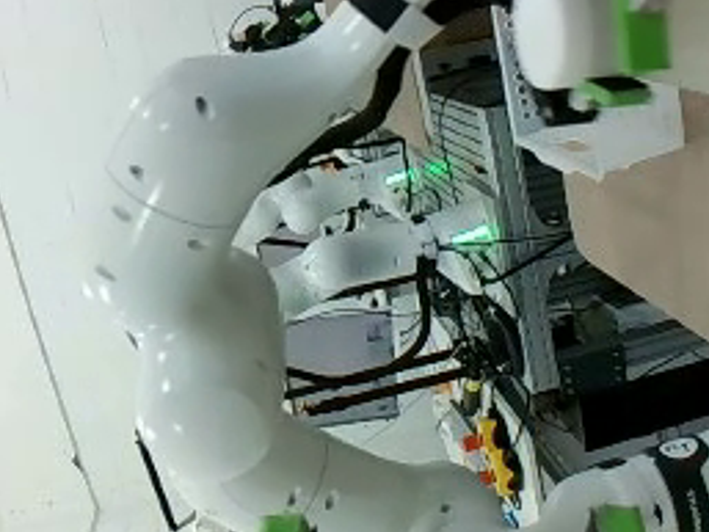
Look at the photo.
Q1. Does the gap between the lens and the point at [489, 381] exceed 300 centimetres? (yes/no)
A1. No

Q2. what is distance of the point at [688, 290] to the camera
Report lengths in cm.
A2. 76.1 centimetres

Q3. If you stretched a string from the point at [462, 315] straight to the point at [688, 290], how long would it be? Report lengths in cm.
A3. 155.3 centimetres

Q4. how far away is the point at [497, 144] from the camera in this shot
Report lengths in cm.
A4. 190.5 centimetres

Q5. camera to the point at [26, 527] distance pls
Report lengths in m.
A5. 4.551 metres

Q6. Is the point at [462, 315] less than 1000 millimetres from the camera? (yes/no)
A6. No

